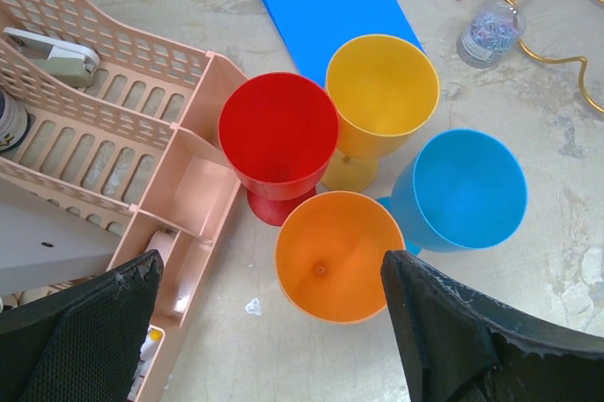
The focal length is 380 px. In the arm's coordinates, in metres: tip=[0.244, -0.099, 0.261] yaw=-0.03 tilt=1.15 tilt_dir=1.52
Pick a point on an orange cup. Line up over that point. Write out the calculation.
Orange cup: pixel (339, 230)
Going straight down, the gripper lands at: (278, 280)
Offset right in the image ≈ 0.049 m
Offset up in the image ≈ 0.044 m
Image right, in the arm's axes = (cos(yaw), sin(yaw)) = (cos(-0.03), sin(-0.03)) = (1.000, -0.030)
Image up, in the arm's axes = (-sin(yaw), cos(yaw)) = (0.030, 1.000)
Move = offset right × image right + offset up × image up = 0.049 × (1.000, -0.030) + 0.044 × (0.030, 1.000) = (0.050, 0.043) m
New position = tip + move = (0.244, -0.099) + (0.050, 0.043) = (0.294, -0.056) m
Distance to move = √(0.050² + 0.043²) = 0.066 m
Already lined up (within 0.02 m)? 0.066 ≥ 0.02, so no
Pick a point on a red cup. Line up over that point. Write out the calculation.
Red cup: pixel (279, 115)
Going straight down, the gripper lands at: (278, 280)
Offset right in the image ≈ -0.001 m
Offset up in the image ≈ 0.131 m
Image right, in the arm's axes = (cos(yaw), sin(yaw)) = (cos(-0.03), sin(-0.03)) = (1.000, -0.030)
Image up, in the arm's axes = (-sin(yaw), cos(yaw)) = (0.030, 1.000)
Move = offset right × image right + offset up × image up = -0.001 × (1.000, -0.030) + 0.131 × (0.030, 1.000) = (0.003, 0.131) m
New position = tip + move = (0.244, -0.099) + (0.003, 0.131) = (0.247, 0.032) m
Distance to move = √(0.003² + 0.131²) = 0.131 m
Already lined up (within 0.02 m)? 0.131 ≥ 0.02, so no
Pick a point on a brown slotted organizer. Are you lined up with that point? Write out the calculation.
Brown slotted organizer: pixel (119, 156)
Going straight down, the gripper lands at: (278, 280)
Offset right in the image ≈ -0.175 m
Offset up in the image ≈ 0.146 m
Image right, in the arm's axes = (cos(yaw), sin(yaw)) = (cos(-0.03), sin(-0.03)) = (1.000, -0.030)
Image up, in the arm's axes = (-sin(yaw), cos(yaw)) = (0.030, 1.000)
Move = offset right × image right + offset up × image up = -0.175 × (1.000, -0.030) + 0.146 × (0.030, 1.000) = (-0.171, 0.151) m
New position = tip + move = (0.244, -0.099) + (-0.171, 0.151) = (0.073, 0.052) m
Distance to move = √((-0.171)² + 0.151²) = 0.228 m
Lined up (within 0.02 m)? 0.228 ≥ 0.02, so no
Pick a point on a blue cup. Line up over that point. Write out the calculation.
Blue cup: pixel (456, 204)
Going straight down, the gripper lands at: (278, 280)
Offset right in the image ≈ 0.151 m
Offset up in the image ≈ 0.070 m
Image right, in the arm's axes = (cos(yaw), sin(yaw)) = (cos(-0.03), sin(-0.03)) = (1.000, -0.030)
Image up, in the arm's axes = (-sin(yaw), cos(yaw)) = (0.030, 1.000)
Move = offset right × image right + offset up × image up = 0.151 × (1.000, -0.030) + 0.070 × (0.030, 1.000) = (0.153, 0.065) m
New position = tip + move = (0.244, -0.099) + (0.153, 0.065) = (0.397, -0.034) m
Distance to move = √(0.153² + 0.065²) = 0.166 m
Already lined up (within 0.02 m)? 0.166 ≥ 0.02, so no
